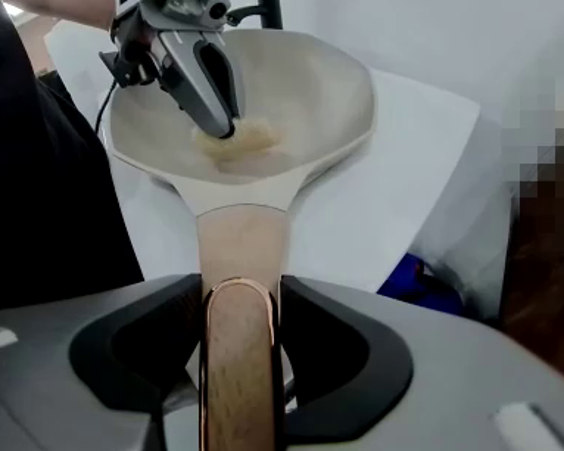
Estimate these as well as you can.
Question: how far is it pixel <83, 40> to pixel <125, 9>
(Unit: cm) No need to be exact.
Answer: 57

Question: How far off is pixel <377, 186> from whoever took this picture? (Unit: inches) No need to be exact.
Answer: 7

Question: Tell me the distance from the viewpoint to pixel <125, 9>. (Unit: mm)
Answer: 90

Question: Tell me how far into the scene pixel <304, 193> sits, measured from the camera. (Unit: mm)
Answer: 174

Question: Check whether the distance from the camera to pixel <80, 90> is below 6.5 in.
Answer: no

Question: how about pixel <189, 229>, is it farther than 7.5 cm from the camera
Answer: yes

